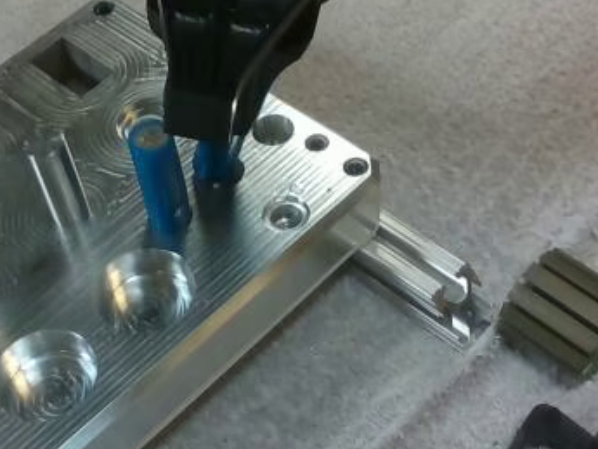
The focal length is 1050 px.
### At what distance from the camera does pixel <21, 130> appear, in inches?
about 17.9 inches

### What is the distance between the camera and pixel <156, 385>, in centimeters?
about 38.1 centimeters

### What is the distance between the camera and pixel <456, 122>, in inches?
about 20.3 inches

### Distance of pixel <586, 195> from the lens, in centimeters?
about 48.4 centimeters

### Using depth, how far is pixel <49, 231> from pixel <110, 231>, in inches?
about 1.0 inches

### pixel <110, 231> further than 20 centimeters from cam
yes

